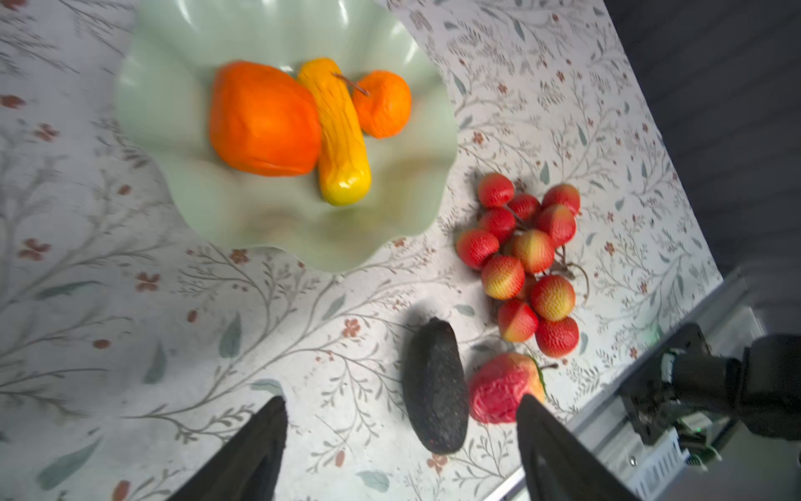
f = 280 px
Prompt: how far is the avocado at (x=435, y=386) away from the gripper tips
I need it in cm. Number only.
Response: 12.6

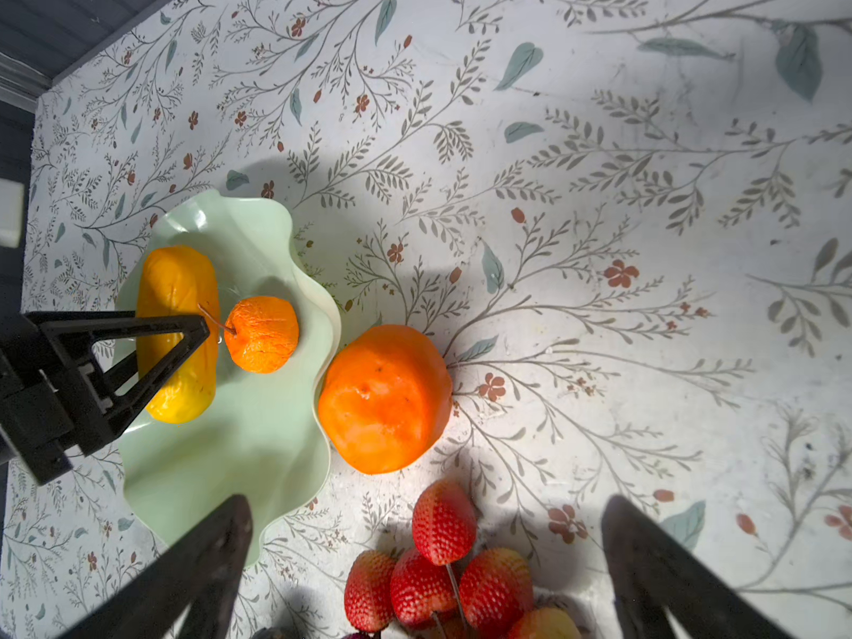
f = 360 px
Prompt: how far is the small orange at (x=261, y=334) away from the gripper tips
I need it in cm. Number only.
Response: 19.2

